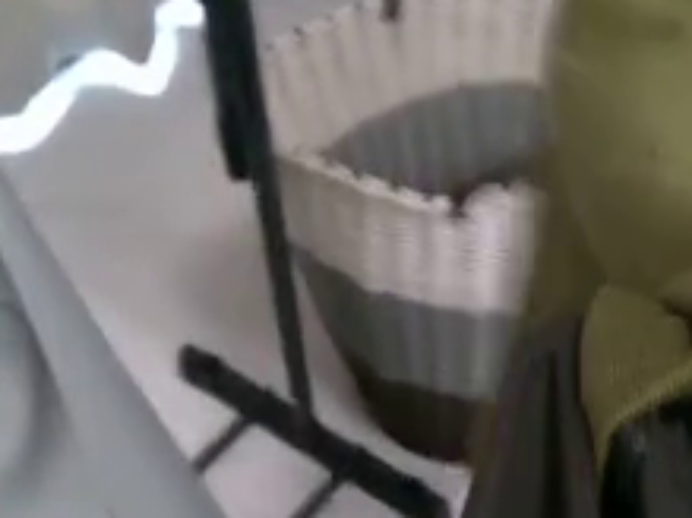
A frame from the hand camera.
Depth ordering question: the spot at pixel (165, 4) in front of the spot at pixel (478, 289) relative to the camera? No.
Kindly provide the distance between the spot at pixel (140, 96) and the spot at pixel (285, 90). 67 centimetres.
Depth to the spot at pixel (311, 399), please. 130 centimetres.
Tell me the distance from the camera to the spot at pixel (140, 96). 170 centimetres.
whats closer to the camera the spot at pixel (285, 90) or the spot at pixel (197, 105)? The spot at pixel (285, 90).
